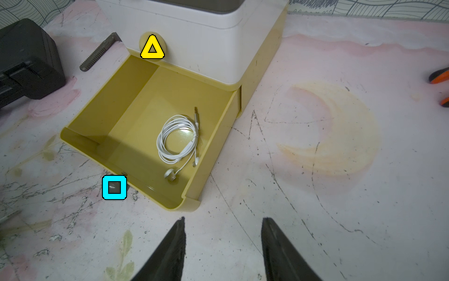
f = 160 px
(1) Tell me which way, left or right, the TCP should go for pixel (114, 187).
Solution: It's left for pixel (114, 187).
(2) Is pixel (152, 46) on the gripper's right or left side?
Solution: I'm going with left.
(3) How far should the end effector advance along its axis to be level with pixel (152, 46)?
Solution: Looks like 133 mm.
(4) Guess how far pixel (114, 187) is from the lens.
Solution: Roughly 189 mm from the viewpoint.
